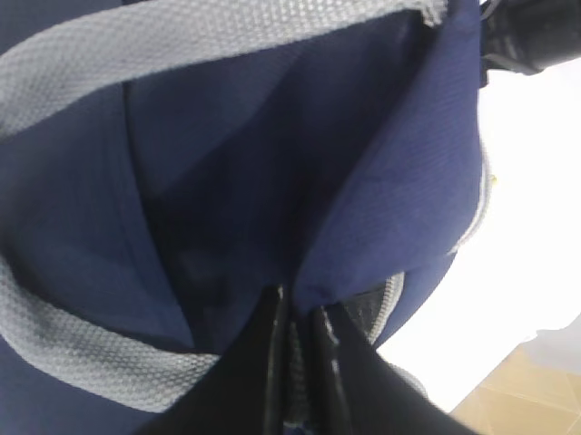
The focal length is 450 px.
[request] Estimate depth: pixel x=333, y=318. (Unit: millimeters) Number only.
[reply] 97
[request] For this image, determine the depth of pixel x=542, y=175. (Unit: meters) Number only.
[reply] 0.455
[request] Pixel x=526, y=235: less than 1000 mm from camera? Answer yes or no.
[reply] yes
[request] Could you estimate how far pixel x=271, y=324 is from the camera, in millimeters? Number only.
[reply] 94
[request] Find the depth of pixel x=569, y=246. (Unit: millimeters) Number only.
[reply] 464
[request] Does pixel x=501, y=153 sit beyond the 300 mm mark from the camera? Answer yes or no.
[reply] yes
